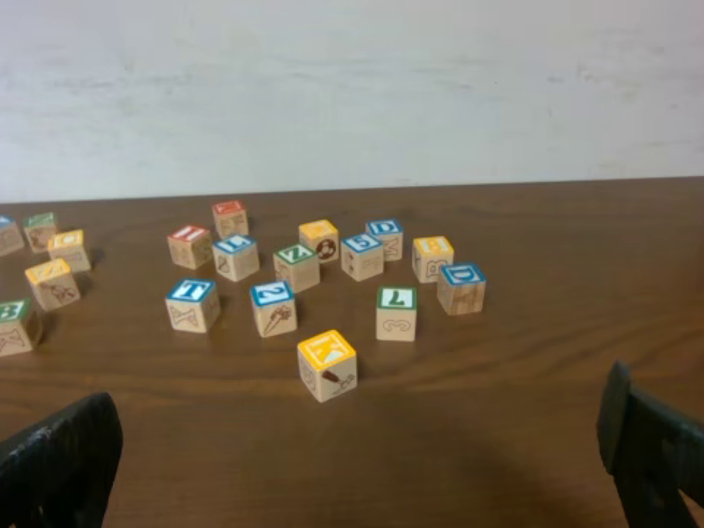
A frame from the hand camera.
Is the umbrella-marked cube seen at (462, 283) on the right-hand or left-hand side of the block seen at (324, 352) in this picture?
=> right
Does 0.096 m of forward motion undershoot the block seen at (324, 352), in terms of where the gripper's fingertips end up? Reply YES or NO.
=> YES
